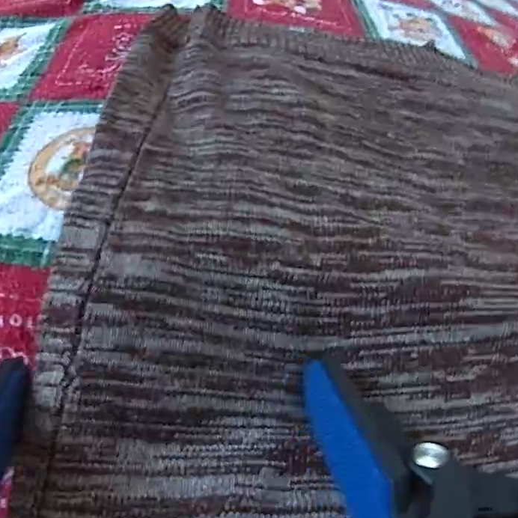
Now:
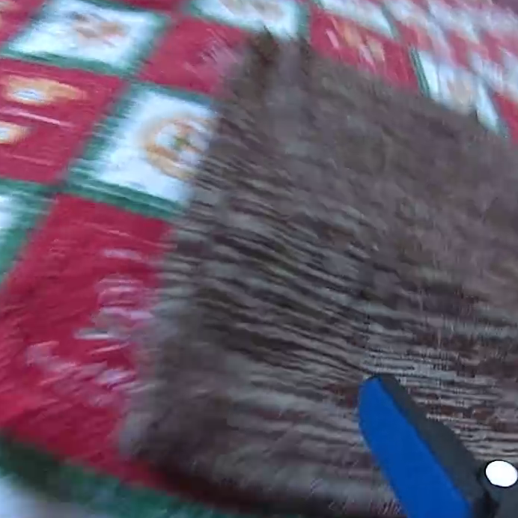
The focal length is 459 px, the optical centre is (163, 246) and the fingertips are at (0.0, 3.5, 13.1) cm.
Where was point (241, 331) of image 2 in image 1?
[139, 408]
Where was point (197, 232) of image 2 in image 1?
[70, 291]
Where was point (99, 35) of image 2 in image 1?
out of view
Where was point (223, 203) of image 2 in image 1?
[102, 243]
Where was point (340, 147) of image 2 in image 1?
[263, 127]
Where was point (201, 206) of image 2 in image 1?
[73, 252]
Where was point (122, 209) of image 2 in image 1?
[6, 264]
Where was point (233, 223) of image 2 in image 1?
[116, 269]
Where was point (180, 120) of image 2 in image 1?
[75, 138]
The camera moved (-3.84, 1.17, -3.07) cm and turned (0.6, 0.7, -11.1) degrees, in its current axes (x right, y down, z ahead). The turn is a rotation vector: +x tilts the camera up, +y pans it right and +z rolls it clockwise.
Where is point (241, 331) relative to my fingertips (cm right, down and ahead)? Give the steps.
Same point in image 1: (139, 408)
Lens distortion: small
Corrected for the turn = (139, 408) rotated by (-0.6, -0.7, 11.1) degrees = (102, 405)
Parallax in x = 102 - 241 = -139 px
Pixels from centre = 102 - 163 = -61 px
Depth = (focal length × move right - pixels from centre × move ahead) / parallax = (459 × (-3.84) - (-61) × (-3.07)) / (-139) = (-1762.56 - 187.27) / (-139) = -1949.83 / (-139) = 14.0 cm
Right of the camera = (x - centre x) × depth / focal length = (241 - 163) × 14.0 / 459 = 2.4 cm
Down from the camera = (y - centre y) × depth / focal length = (331 - 246) × 14.0 / 459 = 2.6 cm
Offset = (right, down, depth) - fingertips = (2.4, 2.6, 14.0) - (0.0, 3.5, 13.1) = (2.4, -0.9, 0.9) cm
If I closed now, would that point be between the fingertips? maybe
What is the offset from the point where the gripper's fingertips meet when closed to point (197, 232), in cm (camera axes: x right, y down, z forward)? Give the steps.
Same point in image 1: (70, 291)
Lens distortion: small
Corrected for the turn = (70, 291) rotated by (-0.6, -0.7, 11.1) degrees = (57, 277)
Parallax in x = 57 - 197 = -140 px
Pixels from centre = 57 - 163 = -106 px
Depth = (focal length × move right - pixels from centre × move ahead) / parallax = (459 × (-3.84) - (-106) × (-3.07)) / (-140) = (-1762.56 - 325.42) / (-140) = -2087.98 / (-140) = 14.9 cm
Right of the camera = (x - centre x) × depth / focal length = (197 - 163) × 14.9 / 459 = 1.1 cm
Down from the camera = (y - centre y) × depth / focal length = (232 - 246) × 14.9 / 459 = -0.5 cm
Offset = (right, down, depth) - fingertips = (1.1, -0.5, 14.9) - (0.0, 3.5, 13.1) = (1.1, -4.0, 1.8) cm
If I closed now, would that point be between the fingertips? no
